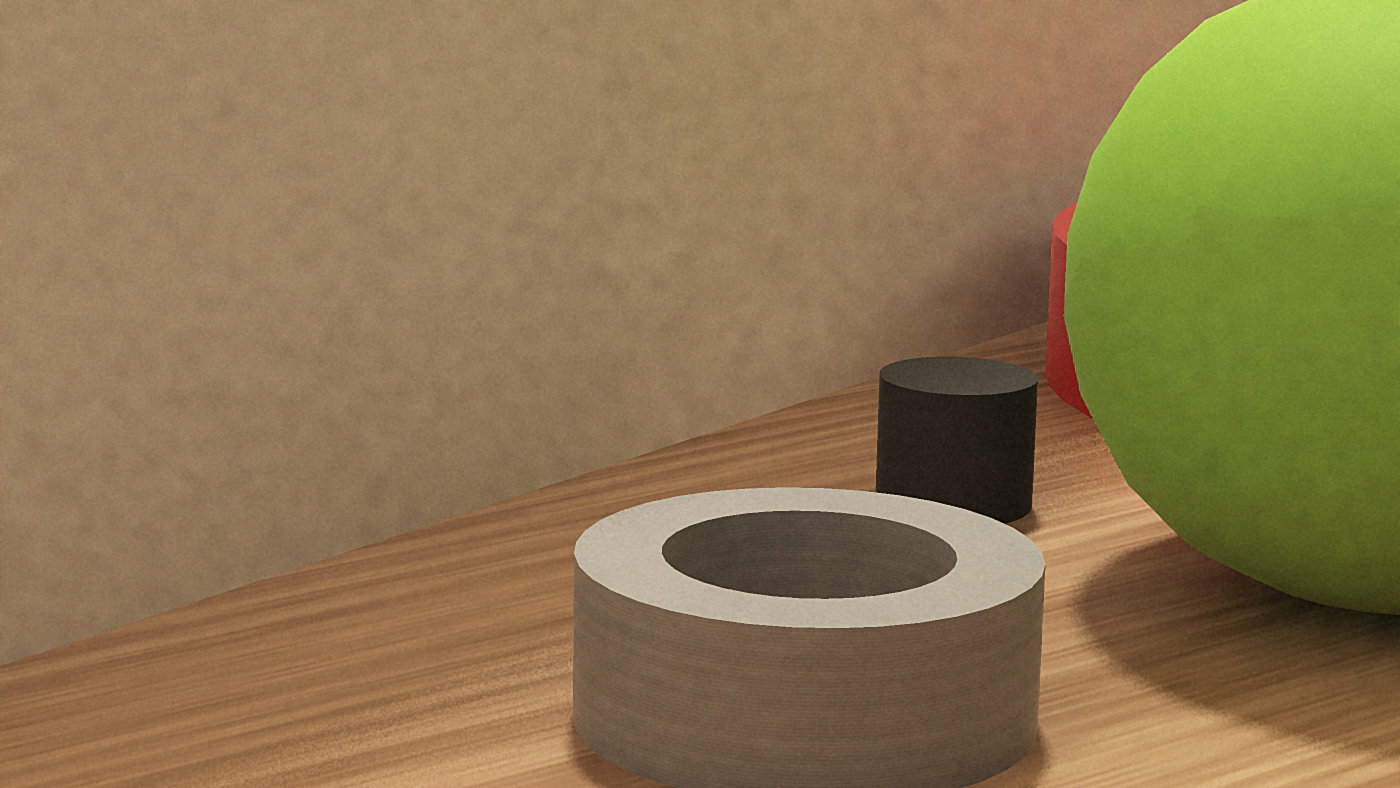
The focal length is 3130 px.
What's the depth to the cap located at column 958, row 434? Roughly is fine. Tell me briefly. Looks like 41 centimeters.
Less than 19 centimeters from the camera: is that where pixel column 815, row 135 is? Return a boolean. false
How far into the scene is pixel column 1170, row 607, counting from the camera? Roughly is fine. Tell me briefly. 38 centimeters or so.
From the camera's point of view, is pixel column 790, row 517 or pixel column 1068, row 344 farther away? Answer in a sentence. That's pixel column 1068, row 344.
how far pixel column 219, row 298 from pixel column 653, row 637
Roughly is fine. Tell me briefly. ~8 centimeters
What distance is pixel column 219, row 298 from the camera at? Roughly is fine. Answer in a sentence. The camera is 37 centimeters from pixel column 219, row 298.
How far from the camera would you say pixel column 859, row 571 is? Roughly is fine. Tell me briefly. Somewhere near 35 centimeters.
